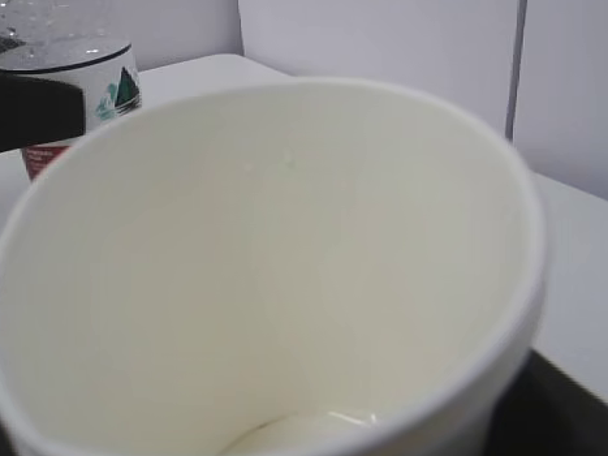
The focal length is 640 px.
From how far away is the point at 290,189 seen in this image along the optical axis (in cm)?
12.6

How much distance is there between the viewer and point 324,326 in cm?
14.1

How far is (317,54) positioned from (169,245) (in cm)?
55.2

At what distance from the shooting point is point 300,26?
2.140 feet

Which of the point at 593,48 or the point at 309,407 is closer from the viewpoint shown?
the point at 309,407

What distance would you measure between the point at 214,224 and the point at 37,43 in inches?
8.36

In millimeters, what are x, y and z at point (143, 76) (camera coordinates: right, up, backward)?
(-185, 175, -737)

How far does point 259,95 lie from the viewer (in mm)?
116

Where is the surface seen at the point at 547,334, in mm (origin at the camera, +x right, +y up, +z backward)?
(111, -48, -295)

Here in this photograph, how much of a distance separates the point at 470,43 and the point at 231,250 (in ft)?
1.28

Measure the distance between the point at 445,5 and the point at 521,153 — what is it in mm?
123

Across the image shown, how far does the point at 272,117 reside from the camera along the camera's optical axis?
118 millimetres

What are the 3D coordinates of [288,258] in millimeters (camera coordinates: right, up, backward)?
(-3, -6, -134)

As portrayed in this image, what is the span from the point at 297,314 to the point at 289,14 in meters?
0.57

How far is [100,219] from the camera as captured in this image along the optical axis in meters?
0.11

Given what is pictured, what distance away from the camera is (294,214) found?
0.421ft

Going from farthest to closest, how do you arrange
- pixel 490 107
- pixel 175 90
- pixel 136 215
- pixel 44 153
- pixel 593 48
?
pixel 175 90
pixel 490 107
pixel 593 48
pixel 44 153
pixel 136 215

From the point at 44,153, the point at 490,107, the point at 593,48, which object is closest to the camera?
the point at 44,153

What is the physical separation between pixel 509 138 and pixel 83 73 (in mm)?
310

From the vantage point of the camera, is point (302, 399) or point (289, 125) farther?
point (302, 399)

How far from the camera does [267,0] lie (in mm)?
691

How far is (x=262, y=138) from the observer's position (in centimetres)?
12.0

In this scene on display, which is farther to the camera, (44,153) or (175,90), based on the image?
(175,90)
